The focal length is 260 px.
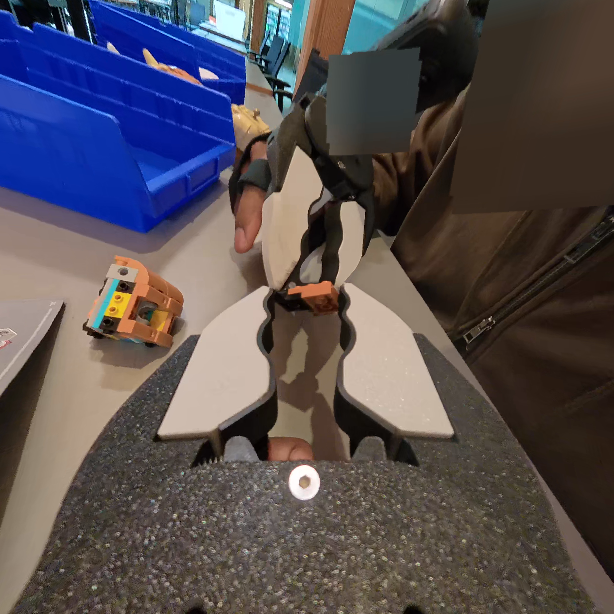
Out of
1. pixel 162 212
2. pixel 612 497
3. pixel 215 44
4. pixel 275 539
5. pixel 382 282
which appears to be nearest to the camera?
pixel 275 539

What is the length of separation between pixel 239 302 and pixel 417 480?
8.7 cm

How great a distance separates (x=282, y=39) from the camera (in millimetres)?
3649

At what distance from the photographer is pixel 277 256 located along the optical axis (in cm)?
14.6

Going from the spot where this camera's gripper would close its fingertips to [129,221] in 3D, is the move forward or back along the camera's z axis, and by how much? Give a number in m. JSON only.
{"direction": "forward", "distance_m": 0.108}

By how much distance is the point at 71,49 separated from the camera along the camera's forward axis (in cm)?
32.1

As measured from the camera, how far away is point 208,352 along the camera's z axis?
85mm

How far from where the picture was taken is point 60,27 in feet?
8.84

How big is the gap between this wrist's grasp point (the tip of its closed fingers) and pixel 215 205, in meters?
0.26

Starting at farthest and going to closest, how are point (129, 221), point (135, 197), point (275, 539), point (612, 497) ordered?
point (129, 221)
point (135, 197)
point (612, 497)
point (275, 539)

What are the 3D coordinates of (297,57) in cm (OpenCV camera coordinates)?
(-15.4, -406.4, 419.4)

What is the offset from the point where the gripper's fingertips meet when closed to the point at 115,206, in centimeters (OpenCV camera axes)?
(-17.8, -8.5, 9.7)

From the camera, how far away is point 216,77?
0.70m

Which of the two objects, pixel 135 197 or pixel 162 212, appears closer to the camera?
pixel 135 197

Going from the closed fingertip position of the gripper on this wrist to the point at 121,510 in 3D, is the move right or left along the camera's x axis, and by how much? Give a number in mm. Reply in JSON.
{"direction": "left", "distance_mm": 35}

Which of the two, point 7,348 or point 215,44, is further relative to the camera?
point 215,44

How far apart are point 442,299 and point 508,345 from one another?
86 mm

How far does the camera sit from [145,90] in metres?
0.34

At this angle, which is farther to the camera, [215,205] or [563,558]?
[215,205]

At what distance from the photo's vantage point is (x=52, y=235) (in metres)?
0.23

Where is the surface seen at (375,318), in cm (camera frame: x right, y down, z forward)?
(2.7, 0.4, 10.1)

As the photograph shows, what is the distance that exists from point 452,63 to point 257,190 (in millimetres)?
126

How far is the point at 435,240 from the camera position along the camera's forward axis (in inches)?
12.24

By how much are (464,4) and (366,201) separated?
106 mm

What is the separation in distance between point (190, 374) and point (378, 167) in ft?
1.23

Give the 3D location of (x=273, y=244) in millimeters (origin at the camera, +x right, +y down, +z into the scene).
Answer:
(-19, -35, 146)

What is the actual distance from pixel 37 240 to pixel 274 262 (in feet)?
0.75
